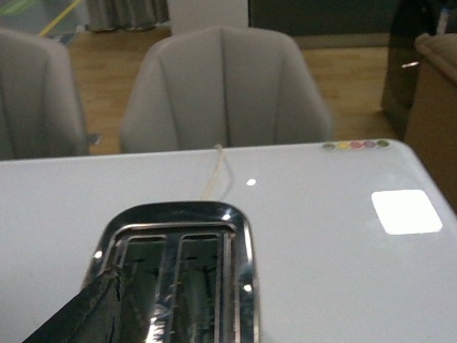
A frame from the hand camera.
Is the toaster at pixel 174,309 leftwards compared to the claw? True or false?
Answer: true
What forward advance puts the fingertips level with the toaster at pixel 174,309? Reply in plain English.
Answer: The forward offset of the toaster at pixel 174,309 from the gripper's fingertips along the gripper's pointing direction is 7.0 inches.
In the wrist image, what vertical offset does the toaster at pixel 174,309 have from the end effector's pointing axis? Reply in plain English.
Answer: The tool-frame vertical offset from the gripper line to the toaster at pixel 174,309 comes out to 8.1 inches down.
